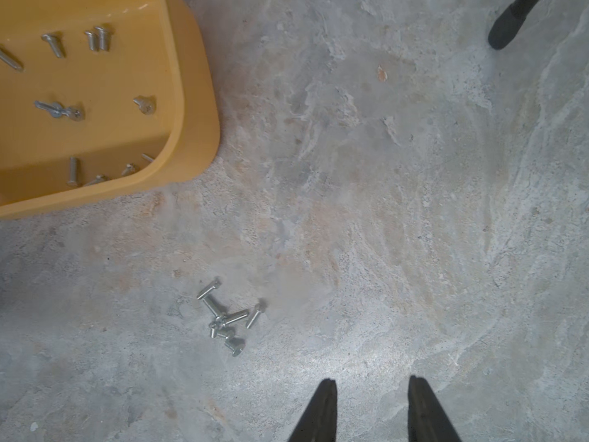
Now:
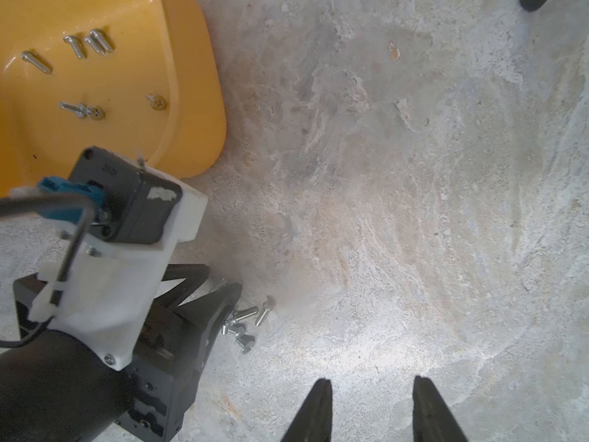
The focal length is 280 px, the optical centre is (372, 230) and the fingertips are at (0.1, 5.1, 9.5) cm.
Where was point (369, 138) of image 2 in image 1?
[359, 149]
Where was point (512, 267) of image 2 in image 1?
[485, 266]
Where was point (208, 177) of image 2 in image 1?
[199, 182]
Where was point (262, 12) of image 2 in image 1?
[257, 28]
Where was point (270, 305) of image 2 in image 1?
[261, 307]
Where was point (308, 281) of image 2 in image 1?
[299, 282]
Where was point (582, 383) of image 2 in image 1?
[543, 365]
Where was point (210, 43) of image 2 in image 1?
[205, 52]
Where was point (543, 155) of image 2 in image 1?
[508, 170]
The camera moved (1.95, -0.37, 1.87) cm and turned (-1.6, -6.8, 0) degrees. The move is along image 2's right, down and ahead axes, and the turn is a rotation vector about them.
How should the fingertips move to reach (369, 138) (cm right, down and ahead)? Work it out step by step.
Match in image 1: (359, 149)
Lens distortion: small
With the camera's turn undone = (359, 149) rotated by (1.6, 6.8, 0) degrees = (392, 140)
Parallax in x = 392 - 369 = 23 px
Pixels from centre = 392 - 372 = 20 px
Depth = (focal length * move right - pixels from centre * move ahead) / parallax = (280 * 1.95 - 20 * 1.87) / 23 = (546 - 37.4) / 23 = 508.6 / 23 = 22.1 cm
Right of the camera ≈ -0.3 cm
Down from the camera ≈ -6.8 cm
Offset = (right, down, depth) - fingertips = (-0.3, -6.8, 22.1) - (0.1, 5.1, 9.5) = (-0.4, -11.9, 12.6) cm
Would closing now pinch that exact spot? no
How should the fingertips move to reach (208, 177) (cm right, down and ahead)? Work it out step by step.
Match in image 1: (199, 182)
Lens distortion: small
With the camera's turn undone = (199, 182) rotated by (1.6, 6.8, 0) degrees = (241, 177)
Parallax in x = 241 - 208 = 33 px
Pixels from centre = 241 - 372 = -131 px
Depth = (focal length * move right - pixels from centre * move ahead) / parallax = (280 * 1.95 - (-131) * 1.87) / 33 = (546 - (-244.97)) / 33 = 790.97 / 33 = 24.0 cm
Right of the camera ≈ -14.1 cm
Down from the camera ≈ -4.3 cm
Offset = (right, down, depth) - fingertips = (-14.1, -4.3, 24.0) - (0.1, 5.1, 9.5) = (-14.2, -9.4, 14.5) cm
Would closing now pinch that exact spot? no
